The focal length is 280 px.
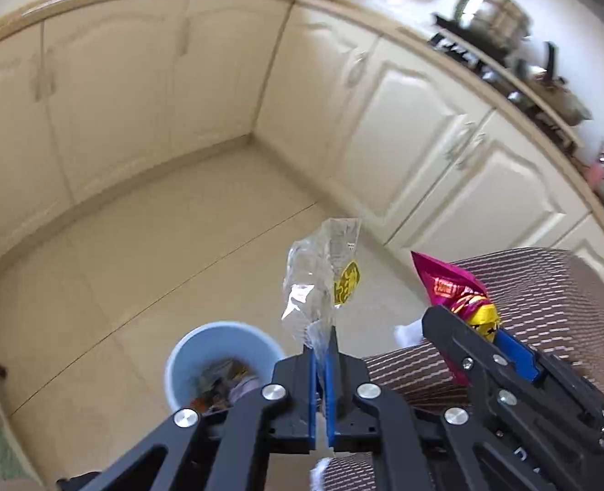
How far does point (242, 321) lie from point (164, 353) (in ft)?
0.83

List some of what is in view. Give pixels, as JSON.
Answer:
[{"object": "clear bag", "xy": [321, 275]}]

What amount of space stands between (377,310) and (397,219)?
337mm

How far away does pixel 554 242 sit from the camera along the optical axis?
579 mm

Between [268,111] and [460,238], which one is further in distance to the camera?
[268,111]

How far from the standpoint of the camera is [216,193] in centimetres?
108.2

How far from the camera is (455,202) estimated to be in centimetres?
78.3

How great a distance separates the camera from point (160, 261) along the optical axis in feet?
2.75

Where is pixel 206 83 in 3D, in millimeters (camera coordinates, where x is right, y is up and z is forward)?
(-347, 583, 849)

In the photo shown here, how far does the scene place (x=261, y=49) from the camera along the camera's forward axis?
0.89m

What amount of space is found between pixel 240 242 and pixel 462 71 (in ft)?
2.94

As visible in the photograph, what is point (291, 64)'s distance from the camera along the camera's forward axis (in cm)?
93.3

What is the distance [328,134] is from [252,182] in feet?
1.27

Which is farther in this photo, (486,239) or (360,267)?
(360,267)

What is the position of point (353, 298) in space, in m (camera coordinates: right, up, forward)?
(0.184, -0.186, 0.977)

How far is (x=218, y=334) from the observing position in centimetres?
55.3

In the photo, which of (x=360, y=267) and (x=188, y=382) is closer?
(x=188, y=382)

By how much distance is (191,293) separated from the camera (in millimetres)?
810
